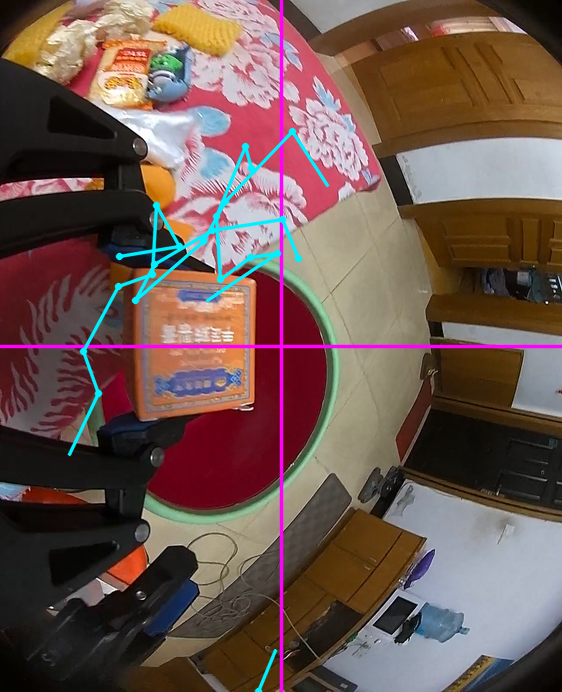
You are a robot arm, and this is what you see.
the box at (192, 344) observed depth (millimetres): 82
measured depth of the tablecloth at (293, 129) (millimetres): 193
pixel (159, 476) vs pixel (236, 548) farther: pixel (236, 548)
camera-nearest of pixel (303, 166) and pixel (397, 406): pixel (303, 166)
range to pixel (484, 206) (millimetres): 1048
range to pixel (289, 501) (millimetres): 1089
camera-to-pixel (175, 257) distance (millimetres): 83
